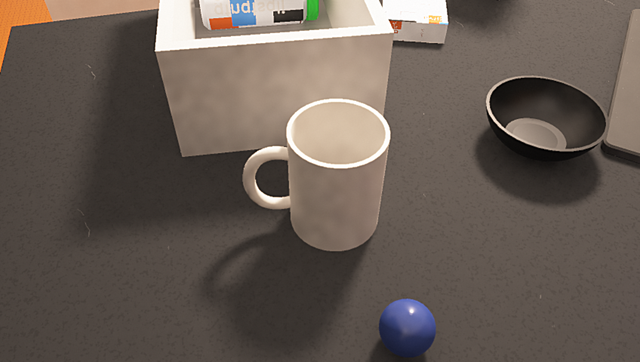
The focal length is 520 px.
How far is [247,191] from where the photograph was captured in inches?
16.42

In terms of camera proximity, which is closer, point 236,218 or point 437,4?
point 236,218

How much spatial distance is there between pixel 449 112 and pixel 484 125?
0.040 meters

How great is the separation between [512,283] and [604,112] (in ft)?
0.688

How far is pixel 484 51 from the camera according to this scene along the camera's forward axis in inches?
25.28

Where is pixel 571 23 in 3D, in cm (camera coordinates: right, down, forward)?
(33.5, -21.0, 69.1)

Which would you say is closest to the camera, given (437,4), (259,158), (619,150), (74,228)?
(259,158)

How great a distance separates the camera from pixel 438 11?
0.652 metres

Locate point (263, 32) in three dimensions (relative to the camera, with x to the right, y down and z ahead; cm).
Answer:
(-7.2, -19.0, 66.2)

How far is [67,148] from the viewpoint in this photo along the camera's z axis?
516 millimetres

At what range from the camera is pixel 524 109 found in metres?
0.550

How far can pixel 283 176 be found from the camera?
49.3 cm

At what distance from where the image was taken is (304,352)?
1.226 feet

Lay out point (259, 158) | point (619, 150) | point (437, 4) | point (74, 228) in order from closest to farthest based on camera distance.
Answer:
1. point (259, 158)
2. point (74, 228)
3. point (619, 150)
4. point (437, 4)

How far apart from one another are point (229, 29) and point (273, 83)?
0.791ft

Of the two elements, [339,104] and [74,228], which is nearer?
[339,104]

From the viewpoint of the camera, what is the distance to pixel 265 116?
49.0 centimetres

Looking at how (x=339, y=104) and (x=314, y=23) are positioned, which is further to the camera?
(x=314, y=23)

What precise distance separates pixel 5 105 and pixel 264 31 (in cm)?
30.8

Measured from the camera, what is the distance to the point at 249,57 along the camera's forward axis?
17.35 inches

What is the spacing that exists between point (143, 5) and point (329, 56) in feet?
2.075

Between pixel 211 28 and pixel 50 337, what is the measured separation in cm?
40.8

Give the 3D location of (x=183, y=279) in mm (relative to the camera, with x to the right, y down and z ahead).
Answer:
(-109, 79, 414)
